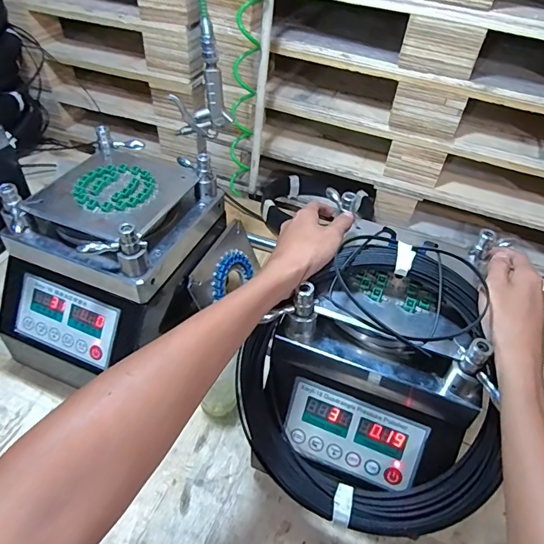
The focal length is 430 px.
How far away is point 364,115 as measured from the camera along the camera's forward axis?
0.896 meters

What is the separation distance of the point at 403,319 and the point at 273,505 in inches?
12.35

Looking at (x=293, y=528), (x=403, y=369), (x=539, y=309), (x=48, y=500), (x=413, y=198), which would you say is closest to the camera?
(x=48, y=500)

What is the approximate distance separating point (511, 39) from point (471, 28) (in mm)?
259

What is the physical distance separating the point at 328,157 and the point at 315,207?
537 millimetres

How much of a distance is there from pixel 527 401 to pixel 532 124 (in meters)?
0.794

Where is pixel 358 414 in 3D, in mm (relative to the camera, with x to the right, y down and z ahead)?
(98, 155, 483)

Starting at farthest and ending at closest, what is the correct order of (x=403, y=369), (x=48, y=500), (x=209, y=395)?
(x=209, y=395), (x=403, y=369), (x=48, y=500)

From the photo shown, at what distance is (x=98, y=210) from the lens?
55.0cm

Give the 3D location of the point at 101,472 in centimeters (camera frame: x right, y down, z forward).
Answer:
(-10.2, 12.0, 27.7)

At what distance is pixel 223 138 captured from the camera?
3.507 ft

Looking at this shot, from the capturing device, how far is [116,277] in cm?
53.7

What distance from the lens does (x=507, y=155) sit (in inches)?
32.14

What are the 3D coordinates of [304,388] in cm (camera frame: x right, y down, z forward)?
(4.0, 12.9, 49.7)

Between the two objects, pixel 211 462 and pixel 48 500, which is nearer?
pixel 48 500

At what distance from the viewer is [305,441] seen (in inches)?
20.01

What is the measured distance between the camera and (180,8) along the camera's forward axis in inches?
35.05

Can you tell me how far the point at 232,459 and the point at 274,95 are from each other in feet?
2.434

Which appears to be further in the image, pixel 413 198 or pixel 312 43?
pixel 413 198

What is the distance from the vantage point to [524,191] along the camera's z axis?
96.2 centimetres

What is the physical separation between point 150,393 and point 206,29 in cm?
50.7

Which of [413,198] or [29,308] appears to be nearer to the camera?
[29,308]

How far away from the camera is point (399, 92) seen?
824 mm
